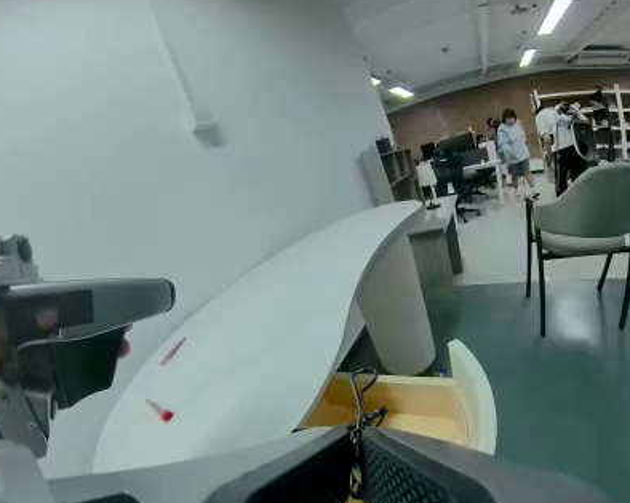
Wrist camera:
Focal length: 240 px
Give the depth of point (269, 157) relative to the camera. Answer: 1.088 m
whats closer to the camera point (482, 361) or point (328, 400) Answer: point (328, 400)
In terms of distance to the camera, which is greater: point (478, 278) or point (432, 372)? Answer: point (478, 278)
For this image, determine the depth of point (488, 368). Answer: 0.812 m
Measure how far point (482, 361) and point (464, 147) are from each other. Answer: 3.667 m
